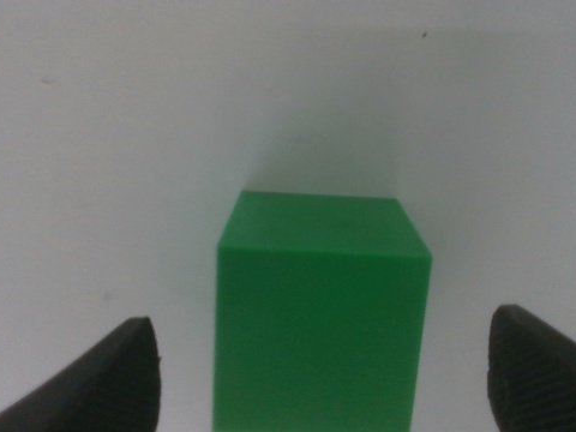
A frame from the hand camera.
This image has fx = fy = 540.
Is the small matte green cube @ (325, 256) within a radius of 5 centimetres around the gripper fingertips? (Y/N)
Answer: Y
